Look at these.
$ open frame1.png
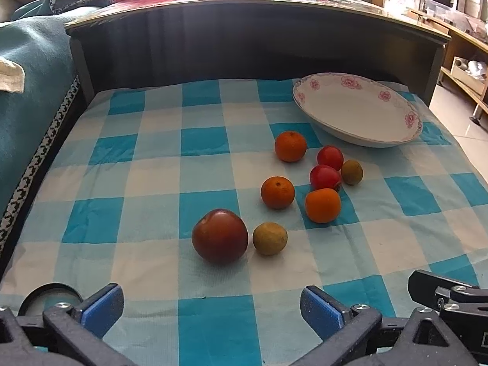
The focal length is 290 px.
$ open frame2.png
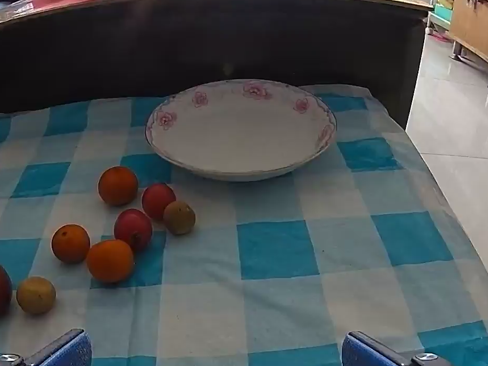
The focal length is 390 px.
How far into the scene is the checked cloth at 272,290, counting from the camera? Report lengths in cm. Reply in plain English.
The picture puts the checked cloth at 272,290 at a depth of 25.8cm.
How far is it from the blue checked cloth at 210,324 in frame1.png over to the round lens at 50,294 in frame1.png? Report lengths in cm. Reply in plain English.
The direct distance between the blue checked cloth at 210,324 in frame1.png and the round lens at 50,294 in frame1.png works out to 13.1cm.
